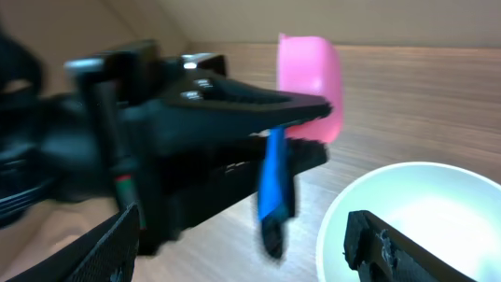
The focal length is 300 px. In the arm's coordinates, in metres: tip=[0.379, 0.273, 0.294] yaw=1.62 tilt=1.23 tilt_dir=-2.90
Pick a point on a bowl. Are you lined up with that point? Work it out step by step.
Bowl: at (453, 211)
Where the gripper would land if it went straight down: (267, 240)
Offset right in the image: about 0.085 m
Offset up in the image: about 0.086 m
Image right, in the arm's axes = (cos(yaw), sin(yaw)) = (cos(1.62), sin(1.62)) = (-0.049, 0.999)
Image up, in the arm's axes = (-sin(yaw), cos(yaw)) = (-0.999, -0.049)
Move = offset right * image right + offset up * image up = 0.085 * (-0.049, 0.999) + 0.086 * (-0.999, -0.049) = (-0.090, 0.081) m
Target = tip + move = (0.379, 0.273) + (-0.090, 0.081) = (0.289, 0.354) m
Length of the move = sqrt((-0.090)^2 + 0.081^2) = 0.121 m
Lined up (within 0.02 m)? 0.121 >= 0.02, so no
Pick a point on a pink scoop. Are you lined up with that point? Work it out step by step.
Pink scoop: at (309, 66)
Where the gripper would land if it went straight down: (267, 240)
Offset right in the image: about 0.024 m
Offset up in the image: about 0.089 m
Image right, in the arm's axes = (cos(yaw), sin(yaw)) = (cos(1.62), sin(1.62)) = (-0.049, 0.999)
Image up, in the arm's axes = (-sin(yaw), cos(yaw)) = (-0.999, -0.049)
Move = offset right * image right + offset up * image up = 0.024 * (-0.049, 0.999) + 0.089 * (-0.999, -0.049) = (-0.090, 0.020) m
Target = tip + move = (0.379, 0.273) + (-0.090, 0.020) = (0.289, 0.293) m
Length of the move = sqrt((-0.090)^2 + 0.020^2) = 0.092 m
Lined up (within 0.02 m)? 0.092 >= 0.02, so no
